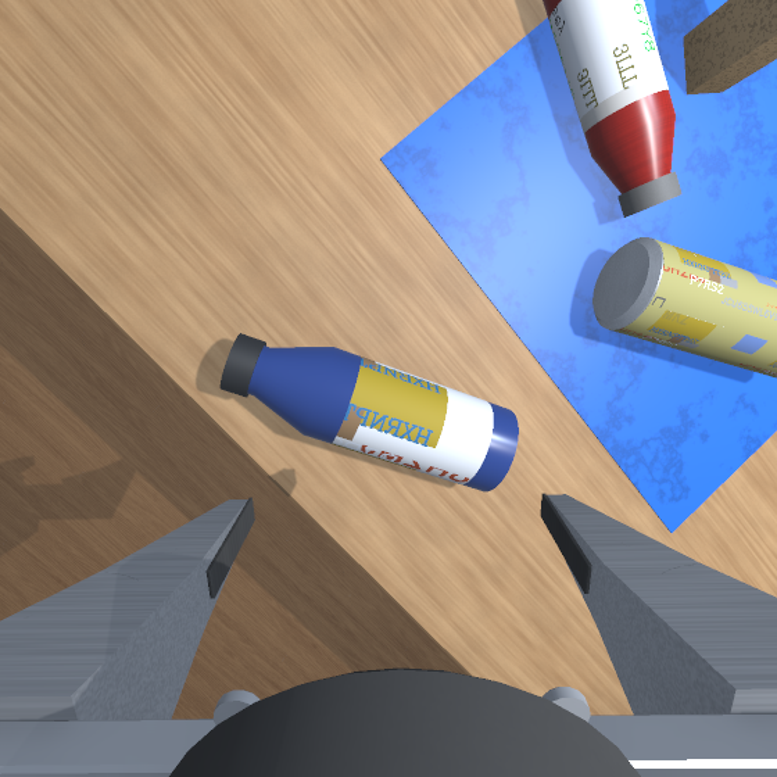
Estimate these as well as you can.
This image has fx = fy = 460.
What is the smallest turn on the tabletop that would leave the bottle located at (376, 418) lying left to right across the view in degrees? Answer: about 20°
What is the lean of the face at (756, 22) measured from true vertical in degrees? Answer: about 0°
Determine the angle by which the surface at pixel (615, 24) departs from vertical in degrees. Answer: about 68°
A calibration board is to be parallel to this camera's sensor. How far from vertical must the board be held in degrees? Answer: about 79°
